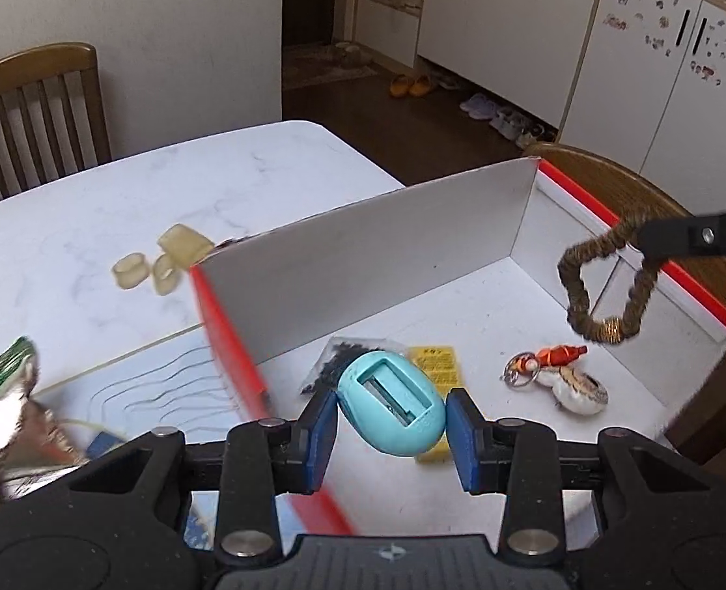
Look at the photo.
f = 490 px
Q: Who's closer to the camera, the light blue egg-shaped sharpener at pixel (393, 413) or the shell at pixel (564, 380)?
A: The light blue egg-shaped sharpener is in front.
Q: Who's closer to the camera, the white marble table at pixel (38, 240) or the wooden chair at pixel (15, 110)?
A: The white marble table is in front.
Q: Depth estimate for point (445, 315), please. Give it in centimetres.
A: It's about 38.2cm away.
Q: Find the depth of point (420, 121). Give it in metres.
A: Looks like 2.263m.
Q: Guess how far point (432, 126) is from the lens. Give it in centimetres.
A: Maybe 222.8cm.
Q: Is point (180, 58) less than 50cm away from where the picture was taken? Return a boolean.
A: False
